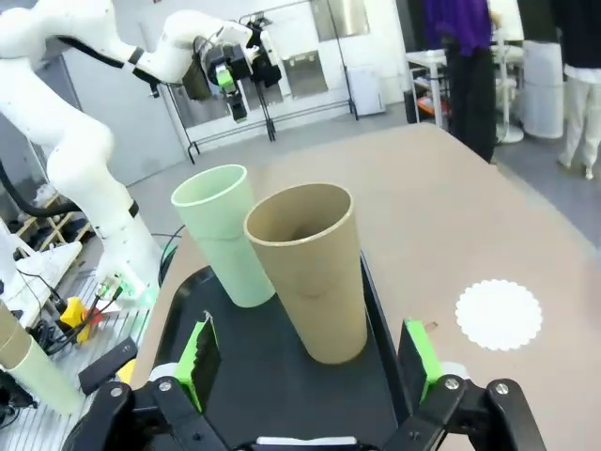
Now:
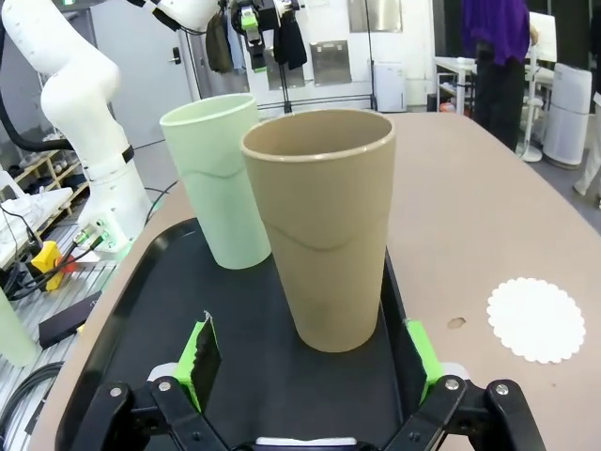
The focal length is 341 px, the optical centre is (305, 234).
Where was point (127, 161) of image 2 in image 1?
[133, 215]
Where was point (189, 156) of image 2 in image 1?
[201, 228]
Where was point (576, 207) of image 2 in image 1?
[562, 179]
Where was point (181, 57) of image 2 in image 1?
[159, 91]
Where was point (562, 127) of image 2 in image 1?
[539, 103]
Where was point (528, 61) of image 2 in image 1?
[495, 43]
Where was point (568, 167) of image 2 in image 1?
[550, 141]
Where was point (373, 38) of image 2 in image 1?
[342, 43]
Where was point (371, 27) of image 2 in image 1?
[339, 33]
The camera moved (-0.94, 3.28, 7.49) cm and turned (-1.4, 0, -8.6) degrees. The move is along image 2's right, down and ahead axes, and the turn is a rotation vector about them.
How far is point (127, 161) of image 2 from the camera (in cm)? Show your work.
Same point in image 1: (133, 215)
Lens distortion: too large to triangulate
Estimated depth ≈ 60.4 cm
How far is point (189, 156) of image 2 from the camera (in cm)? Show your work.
Same point in image 1: (201, 228)
Lens distortion: too large to triangulate
Estimated depth ≈ 25.9 cm
